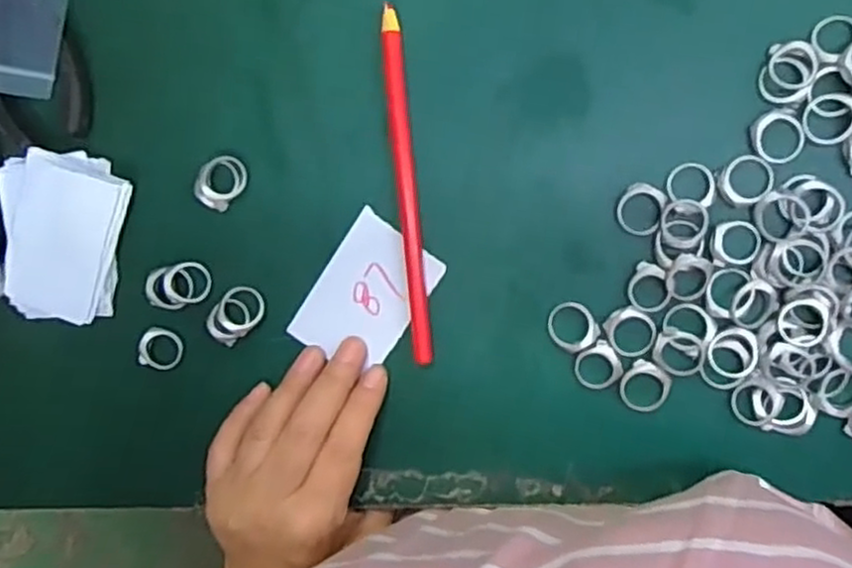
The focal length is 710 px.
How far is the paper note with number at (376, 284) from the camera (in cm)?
35.5
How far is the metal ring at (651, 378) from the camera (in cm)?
33.5
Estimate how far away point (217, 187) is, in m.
0.351
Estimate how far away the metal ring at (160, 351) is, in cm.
36.4
